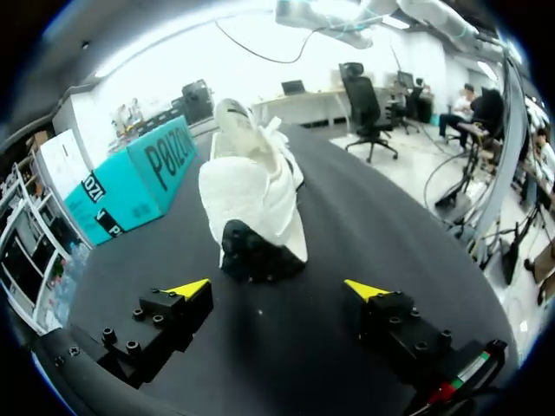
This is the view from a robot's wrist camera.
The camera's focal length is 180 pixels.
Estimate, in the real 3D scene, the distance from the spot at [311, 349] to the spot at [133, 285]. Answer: 25 cm or so.
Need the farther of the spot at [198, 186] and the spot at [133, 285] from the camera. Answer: The spot at [198, 186] is farther.
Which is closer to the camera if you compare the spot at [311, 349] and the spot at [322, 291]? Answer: Closer: the spot at [311, 349]
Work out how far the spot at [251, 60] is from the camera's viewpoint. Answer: Looks like 211 cm.
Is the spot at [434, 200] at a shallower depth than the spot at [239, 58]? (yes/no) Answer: Yes.
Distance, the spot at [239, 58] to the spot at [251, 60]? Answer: About 18 cm.
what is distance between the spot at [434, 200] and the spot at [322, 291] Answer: My estimate is 99 cm.
